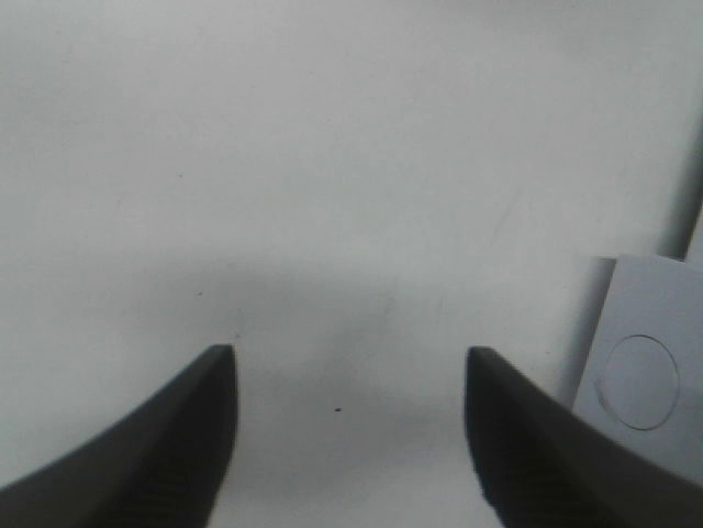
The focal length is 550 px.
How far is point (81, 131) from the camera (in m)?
0.184
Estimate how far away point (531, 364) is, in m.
0.253
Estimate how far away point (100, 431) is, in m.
0.205
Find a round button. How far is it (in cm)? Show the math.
Position in the image: (638, 384)
Endpoints: (621, 421), (660, 343)
Apparent size = √((660 - 621)² + (421 - 343)²) = 87 px
Physical size ≈ 3.5 cm
Depth = focal length × physical size / apparent size = 550 × 3.5 / 87 = 22.1 cm
